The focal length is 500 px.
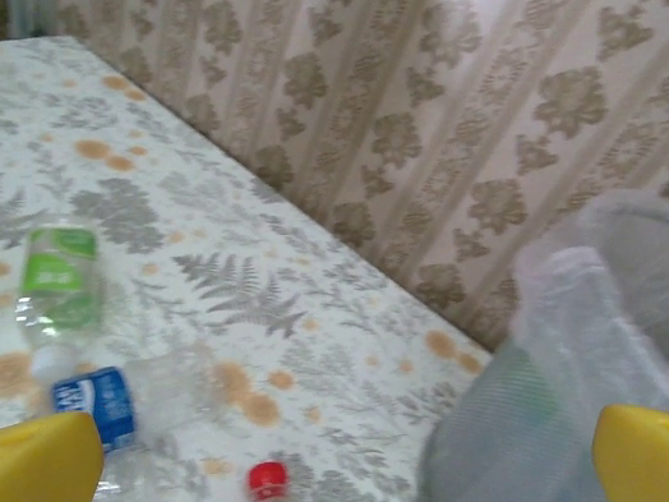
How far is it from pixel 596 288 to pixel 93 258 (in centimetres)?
40.8

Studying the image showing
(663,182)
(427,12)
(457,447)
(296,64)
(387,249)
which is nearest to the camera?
(457,447)

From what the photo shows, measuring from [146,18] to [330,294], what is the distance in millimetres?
487

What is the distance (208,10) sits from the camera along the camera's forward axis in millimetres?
655

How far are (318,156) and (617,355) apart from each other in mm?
479

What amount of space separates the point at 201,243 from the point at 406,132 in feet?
0.899

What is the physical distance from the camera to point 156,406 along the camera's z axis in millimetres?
427

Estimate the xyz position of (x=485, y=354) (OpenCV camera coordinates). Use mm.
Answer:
(188, 129, 618)

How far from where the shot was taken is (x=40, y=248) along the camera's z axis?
1.421ft

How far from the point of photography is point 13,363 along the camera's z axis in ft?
1.356

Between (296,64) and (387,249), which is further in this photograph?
(387,249)

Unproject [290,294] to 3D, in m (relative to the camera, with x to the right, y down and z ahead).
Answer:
(-0.051, 0.050, 0.576)

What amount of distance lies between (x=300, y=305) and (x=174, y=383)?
0.560 ft

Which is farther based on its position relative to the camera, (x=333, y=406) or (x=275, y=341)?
(x=275, y=341)

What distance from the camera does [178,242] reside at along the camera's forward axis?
0.574 m

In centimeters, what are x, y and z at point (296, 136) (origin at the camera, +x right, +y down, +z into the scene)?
(-5.1, -15.4, 66.7)

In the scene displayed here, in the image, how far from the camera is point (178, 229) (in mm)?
587

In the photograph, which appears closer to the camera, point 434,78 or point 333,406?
point 333,406

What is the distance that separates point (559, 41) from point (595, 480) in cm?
38.2

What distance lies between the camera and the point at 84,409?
34.6cm

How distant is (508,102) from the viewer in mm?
511

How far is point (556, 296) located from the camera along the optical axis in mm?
287

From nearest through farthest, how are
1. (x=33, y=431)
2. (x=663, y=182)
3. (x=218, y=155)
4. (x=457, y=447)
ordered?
(x=33, y=431), (x=457, y=447), (x=663, y=182), (x=218, y=155)
